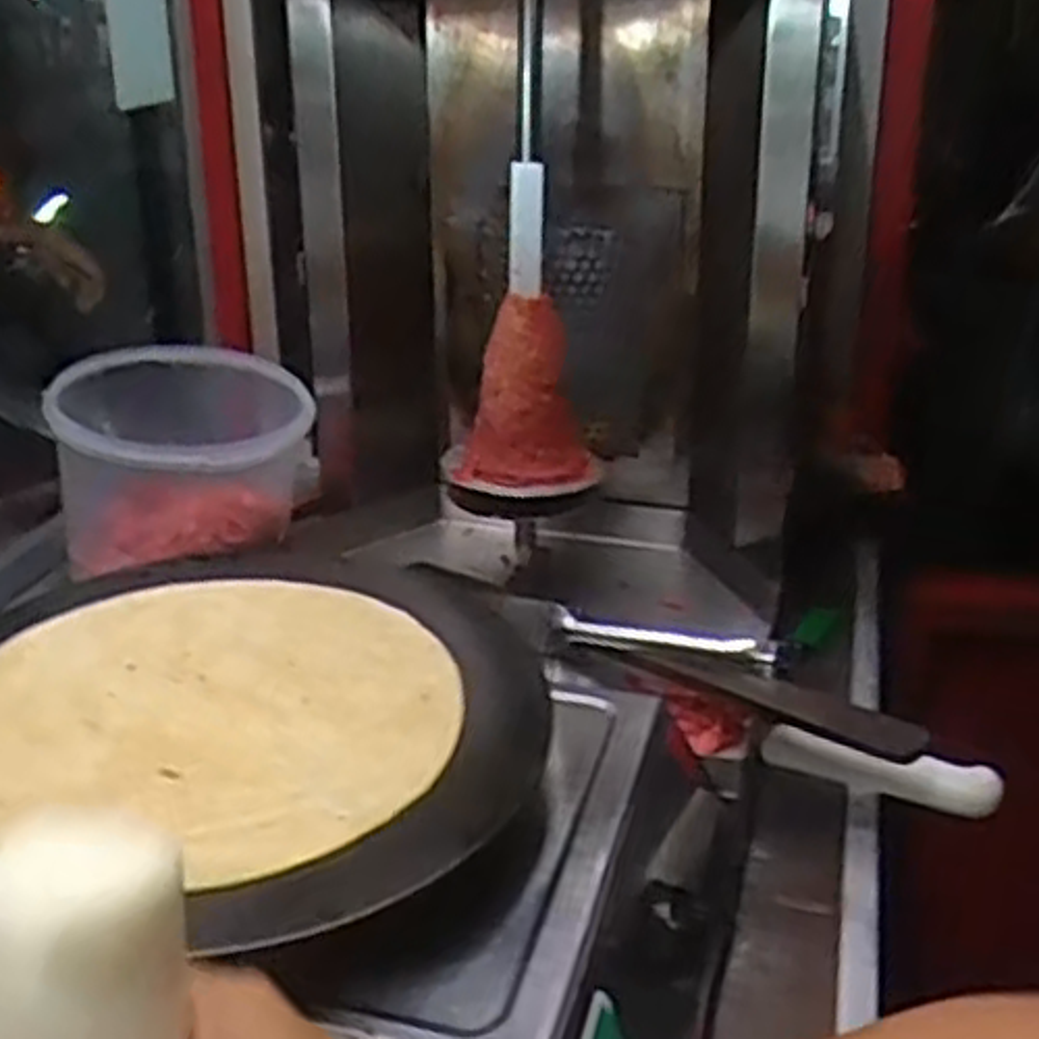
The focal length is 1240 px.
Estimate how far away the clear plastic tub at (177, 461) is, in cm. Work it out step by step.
Edges: (44, 419), (315, 419)
True span: about 22.7 cm
Span in pixels = 315 - 44 = 271 px
Distance from the camera = focal length * true span / span in pixels = 1240 * 22.7 / 271 = 103.9 cm
